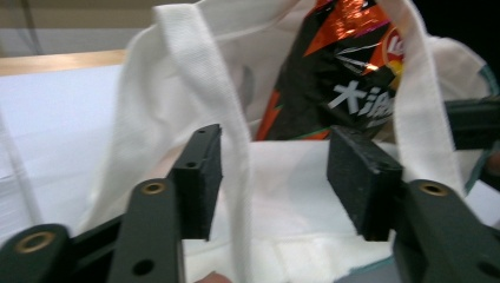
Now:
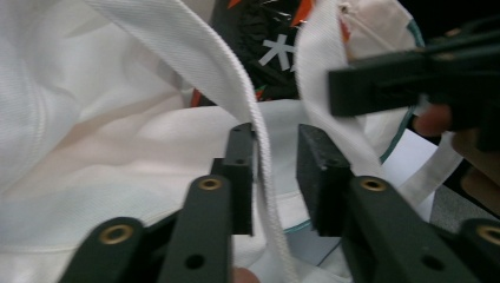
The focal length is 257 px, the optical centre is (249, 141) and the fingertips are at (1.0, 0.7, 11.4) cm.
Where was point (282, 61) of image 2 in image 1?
[350, 105]
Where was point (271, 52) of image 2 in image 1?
[342, 96]
